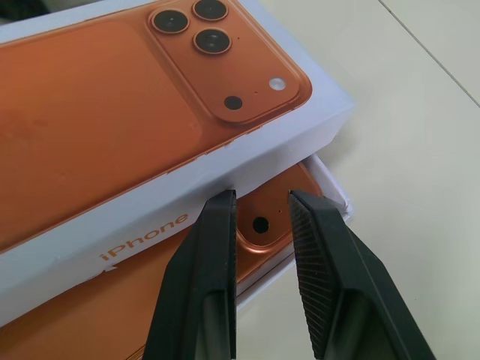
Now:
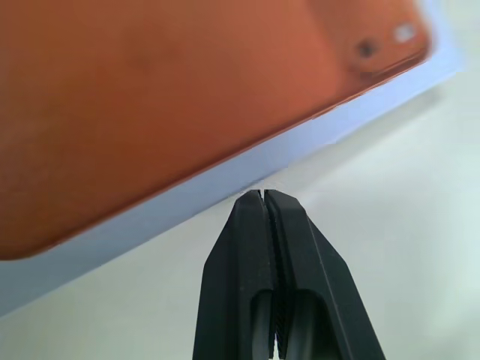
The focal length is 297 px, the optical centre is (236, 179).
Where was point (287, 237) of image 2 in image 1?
on the gripper
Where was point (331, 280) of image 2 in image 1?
on the gripper
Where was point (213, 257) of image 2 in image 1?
on the gripper
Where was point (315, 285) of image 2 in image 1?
on the gripper
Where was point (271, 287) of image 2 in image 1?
on the gripper
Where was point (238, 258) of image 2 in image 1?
on the gripper
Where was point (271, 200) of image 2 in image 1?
on the gripper
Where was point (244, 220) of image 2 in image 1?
on the gripper
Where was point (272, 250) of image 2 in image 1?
on the gripper
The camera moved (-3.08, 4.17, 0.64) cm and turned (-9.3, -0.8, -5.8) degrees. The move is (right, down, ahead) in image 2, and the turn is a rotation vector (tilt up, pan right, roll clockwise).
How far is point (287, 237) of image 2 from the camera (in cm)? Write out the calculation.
Same point in image 1: it moves with the camera, so can't triangulate
Estimated depth ≈ 6.8 cm
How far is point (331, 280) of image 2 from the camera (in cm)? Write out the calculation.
Same point in image 1: it moves with the camera, so can't triangulate
Estimated depth ≈ 6.2 cm
